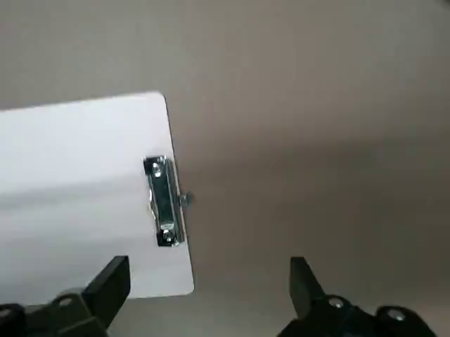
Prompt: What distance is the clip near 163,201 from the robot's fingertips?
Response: Measured from the fingertips, the clip near 163,201 is 13.4cm away.

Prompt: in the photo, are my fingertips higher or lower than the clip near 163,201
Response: The fingertips are lower in the photo.

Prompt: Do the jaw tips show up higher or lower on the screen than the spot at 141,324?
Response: In the picture, the jaw tips appear higher than the spot at 141,324.

